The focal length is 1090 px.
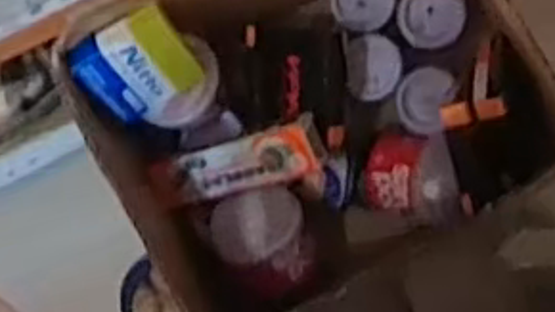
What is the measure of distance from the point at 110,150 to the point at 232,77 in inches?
6.82

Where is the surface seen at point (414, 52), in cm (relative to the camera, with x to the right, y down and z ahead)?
(11.8, -8.9, 92.9)

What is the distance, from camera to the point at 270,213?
2.949ft

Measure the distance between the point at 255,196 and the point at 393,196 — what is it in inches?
4.53

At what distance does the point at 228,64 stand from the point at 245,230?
0.523ft

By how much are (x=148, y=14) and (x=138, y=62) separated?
0.038 m

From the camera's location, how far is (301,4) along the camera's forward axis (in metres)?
0.921

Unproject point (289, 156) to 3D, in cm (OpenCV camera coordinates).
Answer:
(1.0, 0.0, 87.9)

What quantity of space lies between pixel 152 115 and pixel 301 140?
0.119 m

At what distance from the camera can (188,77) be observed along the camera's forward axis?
839 millimetres

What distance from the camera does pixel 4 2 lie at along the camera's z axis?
1008mm

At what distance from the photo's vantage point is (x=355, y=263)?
0.989m

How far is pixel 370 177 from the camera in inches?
36.13

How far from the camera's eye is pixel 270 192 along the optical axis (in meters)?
0.903

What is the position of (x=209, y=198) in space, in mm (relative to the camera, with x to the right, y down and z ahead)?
(-56, 35, 909)

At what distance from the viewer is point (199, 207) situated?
3.015 ft

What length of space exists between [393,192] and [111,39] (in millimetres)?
269

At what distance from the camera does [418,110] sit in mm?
922
